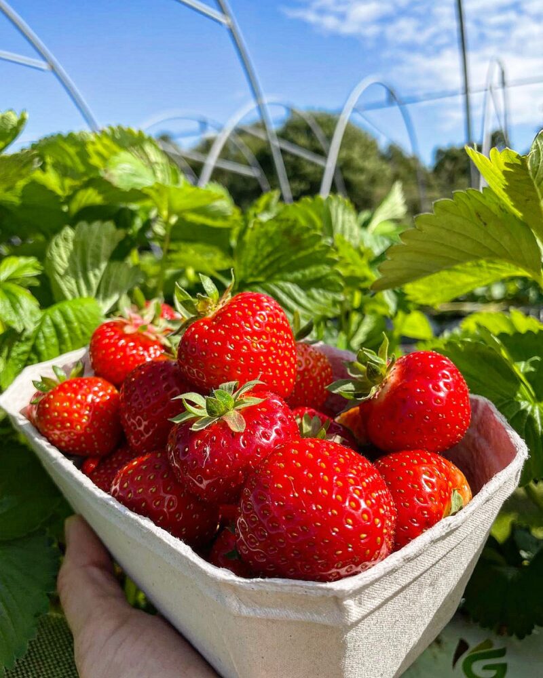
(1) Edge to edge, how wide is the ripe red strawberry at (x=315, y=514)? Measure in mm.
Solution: Close to 40 mm.
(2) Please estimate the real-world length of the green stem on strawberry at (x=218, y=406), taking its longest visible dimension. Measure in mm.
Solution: 26 mm.
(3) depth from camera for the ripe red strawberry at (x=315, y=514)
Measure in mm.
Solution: Close to 229 mm.
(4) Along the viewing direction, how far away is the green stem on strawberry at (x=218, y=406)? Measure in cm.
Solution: Roughly 25.0 cm from the viewpoint.
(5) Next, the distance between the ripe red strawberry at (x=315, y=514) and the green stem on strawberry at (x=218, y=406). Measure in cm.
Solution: Just about 4.2 cm.
